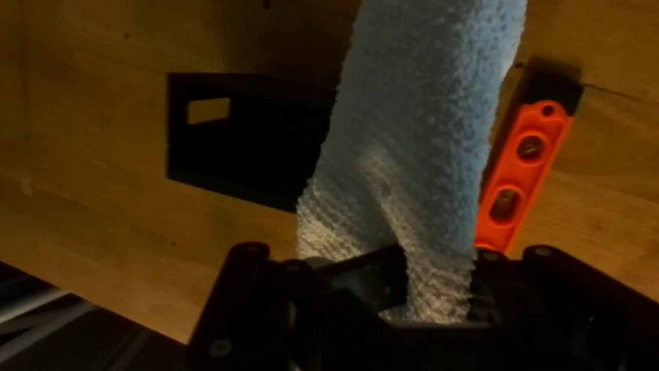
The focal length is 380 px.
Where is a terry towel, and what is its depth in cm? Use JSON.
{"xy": [411, 144], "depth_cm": 13.0}
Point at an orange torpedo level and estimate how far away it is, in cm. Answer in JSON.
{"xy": [522, 173], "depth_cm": 33.6}
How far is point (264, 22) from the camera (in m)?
0.371
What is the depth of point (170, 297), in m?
0.512
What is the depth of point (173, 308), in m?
0.516
